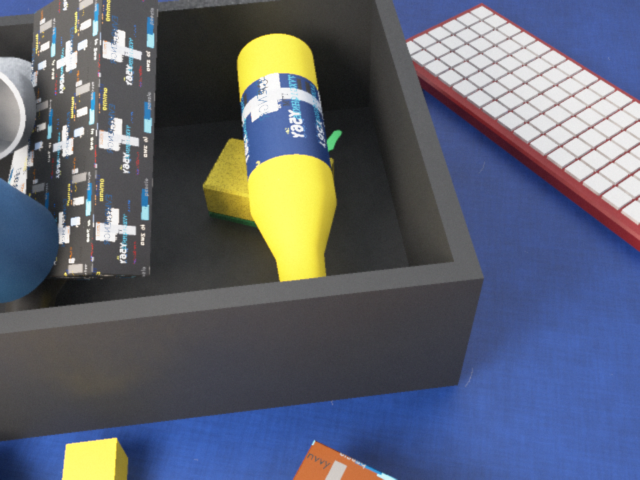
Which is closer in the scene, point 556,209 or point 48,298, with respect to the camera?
point 48,298

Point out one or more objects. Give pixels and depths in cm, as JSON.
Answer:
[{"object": "box", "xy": [95, 133], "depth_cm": 43.1}, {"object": "keyboard", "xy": [539, 110], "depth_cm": 63.6}]

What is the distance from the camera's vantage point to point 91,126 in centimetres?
43.5

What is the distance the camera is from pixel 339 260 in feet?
1.811

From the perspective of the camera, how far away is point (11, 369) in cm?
40.6

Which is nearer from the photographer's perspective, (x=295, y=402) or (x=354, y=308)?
(x=354, y=308)

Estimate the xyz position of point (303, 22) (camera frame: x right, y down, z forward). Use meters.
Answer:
(-0.013, -0.176, 0.589)

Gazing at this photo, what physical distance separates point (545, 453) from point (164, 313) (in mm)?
252

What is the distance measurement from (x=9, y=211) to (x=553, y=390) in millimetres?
356

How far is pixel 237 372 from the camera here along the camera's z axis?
1.438ft

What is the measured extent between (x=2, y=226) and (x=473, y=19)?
0.508 m

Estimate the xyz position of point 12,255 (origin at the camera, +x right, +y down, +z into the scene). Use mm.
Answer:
(-175, 9, 413)

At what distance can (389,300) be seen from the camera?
39.9 cm

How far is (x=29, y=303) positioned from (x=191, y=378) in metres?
0.130

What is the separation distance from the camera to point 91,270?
0.422 m

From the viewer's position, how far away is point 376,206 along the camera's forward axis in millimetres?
586

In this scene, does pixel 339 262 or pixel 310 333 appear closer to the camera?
pixel 310 333

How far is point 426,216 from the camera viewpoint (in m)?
0.462
